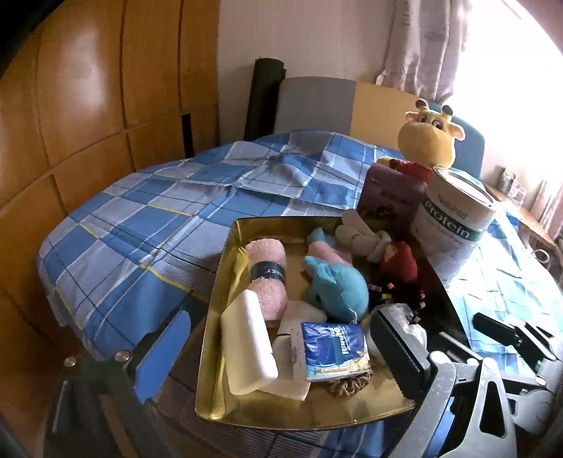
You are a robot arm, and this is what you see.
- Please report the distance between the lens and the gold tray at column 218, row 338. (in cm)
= 21.4
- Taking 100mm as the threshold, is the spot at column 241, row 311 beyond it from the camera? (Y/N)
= Y
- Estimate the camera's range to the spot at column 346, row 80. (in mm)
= 783
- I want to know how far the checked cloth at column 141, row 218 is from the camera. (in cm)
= 41.6
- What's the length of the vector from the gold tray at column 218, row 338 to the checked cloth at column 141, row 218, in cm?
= 35.8
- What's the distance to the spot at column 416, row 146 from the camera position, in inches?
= 10.7
